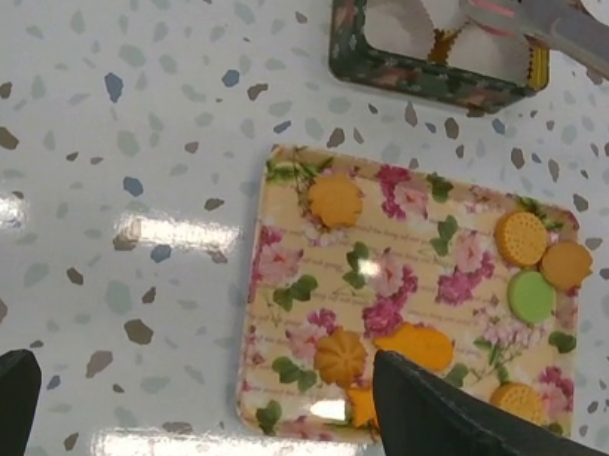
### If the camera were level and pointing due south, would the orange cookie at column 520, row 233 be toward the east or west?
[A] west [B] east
A

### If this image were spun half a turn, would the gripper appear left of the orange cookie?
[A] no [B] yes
A

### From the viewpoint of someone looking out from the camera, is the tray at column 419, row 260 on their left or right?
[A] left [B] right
B

